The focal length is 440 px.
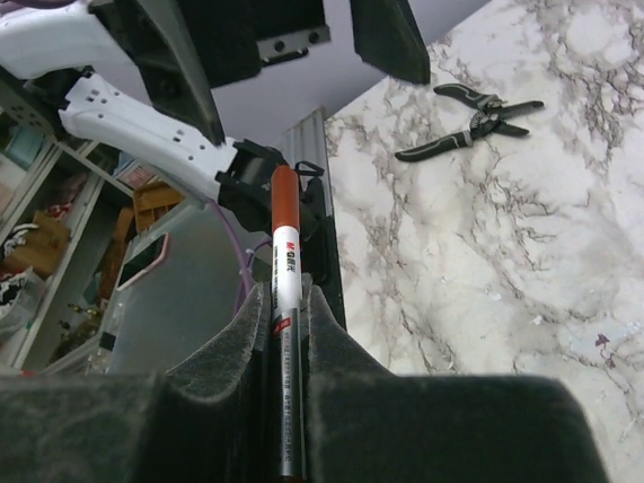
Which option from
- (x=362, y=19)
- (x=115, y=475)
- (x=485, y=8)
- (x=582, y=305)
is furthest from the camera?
(x=485, y=8)

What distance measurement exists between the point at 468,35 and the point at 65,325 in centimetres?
228.9

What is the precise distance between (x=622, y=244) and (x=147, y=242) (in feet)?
2.898

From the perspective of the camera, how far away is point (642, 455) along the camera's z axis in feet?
0.866

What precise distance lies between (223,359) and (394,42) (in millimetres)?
159

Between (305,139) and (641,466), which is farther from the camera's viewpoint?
(305,139)

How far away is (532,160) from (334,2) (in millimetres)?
407

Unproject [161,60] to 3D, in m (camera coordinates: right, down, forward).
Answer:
(-0.070, -0.079, 0.190)

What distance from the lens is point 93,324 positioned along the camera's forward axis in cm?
231.3

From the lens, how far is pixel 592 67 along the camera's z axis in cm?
44.3

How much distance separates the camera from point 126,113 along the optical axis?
1.593ft

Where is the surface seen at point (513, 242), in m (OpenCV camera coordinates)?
(0.170, 0.000, 0.395)

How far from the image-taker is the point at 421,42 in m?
0.177

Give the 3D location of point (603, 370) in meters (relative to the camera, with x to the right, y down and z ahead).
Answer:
(0.189, 0.087, 0.299)

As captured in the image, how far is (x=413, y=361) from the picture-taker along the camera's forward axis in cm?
39.5

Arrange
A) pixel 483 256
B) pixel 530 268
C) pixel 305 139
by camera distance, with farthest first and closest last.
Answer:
pixel 305 139 → pixel 483 256 → pixel 530 268

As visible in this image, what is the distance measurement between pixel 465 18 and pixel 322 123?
0.273 meters

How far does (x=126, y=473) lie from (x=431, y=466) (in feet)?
0.079

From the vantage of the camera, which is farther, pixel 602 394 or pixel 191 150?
pixel 191 150

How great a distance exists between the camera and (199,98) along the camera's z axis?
0.522 ft

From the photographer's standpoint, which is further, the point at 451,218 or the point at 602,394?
the point at 451,218

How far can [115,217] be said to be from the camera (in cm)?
274.8

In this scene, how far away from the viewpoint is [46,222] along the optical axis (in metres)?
2.196
